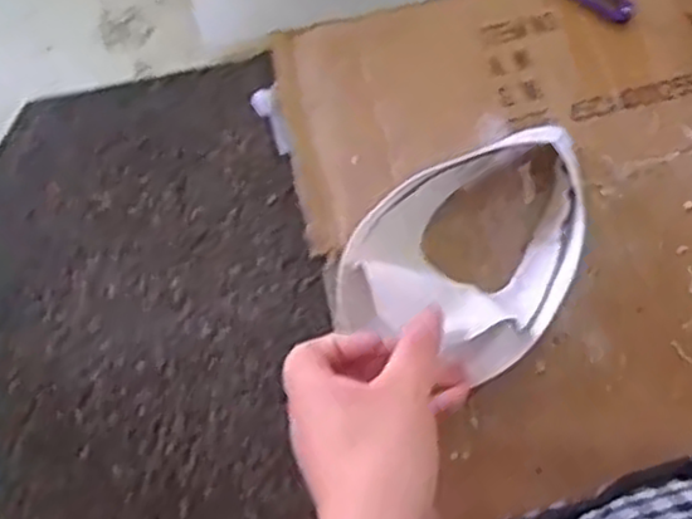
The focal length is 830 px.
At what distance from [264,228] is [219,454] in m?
0.13

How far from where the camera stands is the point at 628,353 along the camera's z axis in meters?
0.46

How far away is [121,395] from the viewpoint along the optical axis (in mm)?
514

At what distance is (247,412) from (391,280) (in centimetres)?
11.7

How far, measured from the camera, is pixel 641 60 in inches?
18.88

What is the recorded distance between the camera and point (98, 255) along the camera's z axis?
52.6 centimetres

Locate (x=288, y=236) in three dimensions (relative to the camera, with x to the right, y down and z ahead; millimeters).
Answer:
(-31, -16, 511)

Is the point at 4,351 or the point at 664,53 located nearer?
the point at 664,53

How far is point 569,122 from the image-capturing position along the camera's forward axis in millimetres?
476

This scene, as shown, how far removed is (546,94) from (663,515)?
24.4 centimetres

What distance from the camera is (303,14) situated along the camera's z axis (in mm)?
524

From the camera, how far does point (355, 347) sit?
17.58 inches

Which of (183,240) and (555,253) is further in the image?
(183,240)

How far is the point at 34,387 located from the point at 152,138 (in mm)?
153

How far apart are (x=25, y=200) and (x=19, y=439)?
0.13 meters

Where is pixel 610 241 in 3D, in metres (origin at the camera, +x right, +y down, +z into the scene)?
(0.155, -0.010, 0.469)

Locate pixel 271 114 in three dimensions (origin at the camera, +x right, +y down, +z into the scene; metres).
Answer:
(-0.043, -0.089, 0.516)

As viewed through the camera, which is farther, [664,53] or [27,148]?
[27,148]

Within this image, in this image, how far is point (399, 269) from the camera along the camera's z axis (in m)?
0.46

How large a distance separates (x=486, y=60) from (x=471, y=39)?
1.8cm

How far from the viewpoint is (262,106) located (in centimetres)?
51.4
